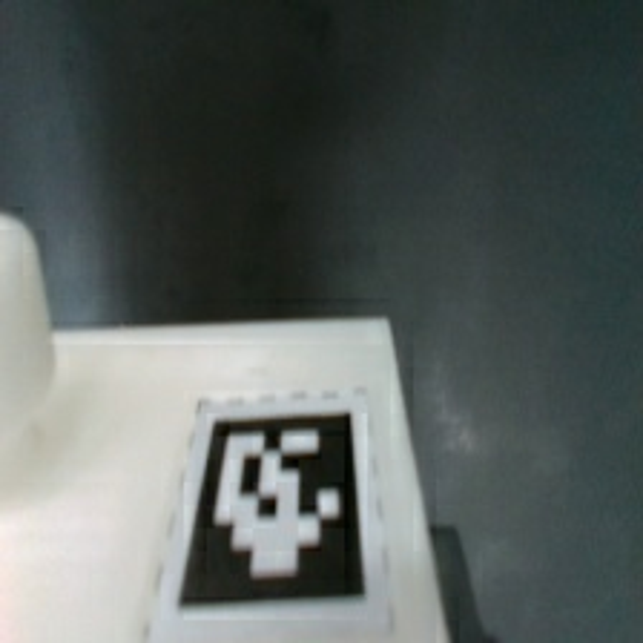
how far away is the surface at (526, 403) from the camera in this shot
(in cm) Number only.
Answer:
14.2
Which is at a greater distance from the camera, the surface at (331, 58) or the surface at (489, 532)?
Answer:
surface at (489, 532)
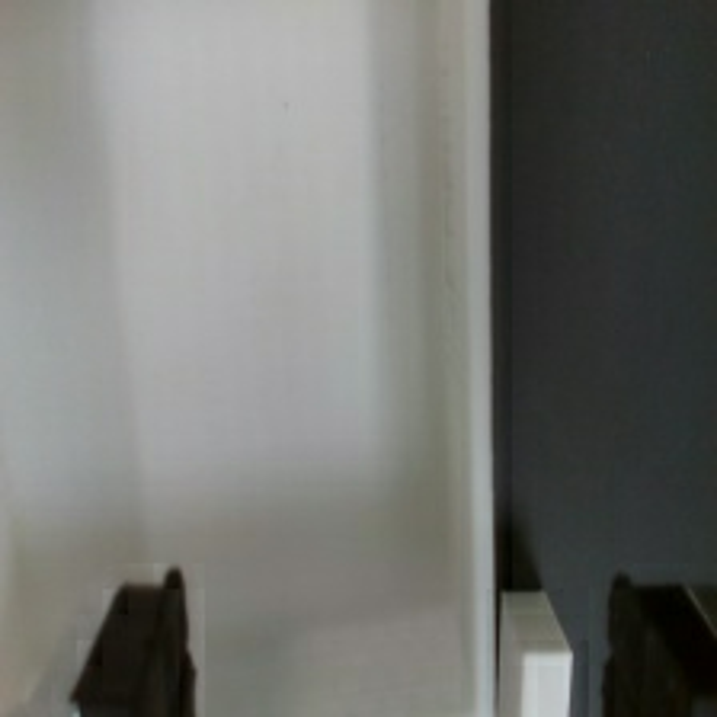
how far away is the surface at (107, 126) from the camera in this shot
(in cm) Number only.
Answer:
20.1
Which is at a greater distance from the camera, the surface at (283, 152) or the surface at (408, 683)?
Answer:
surface at (408, 683)
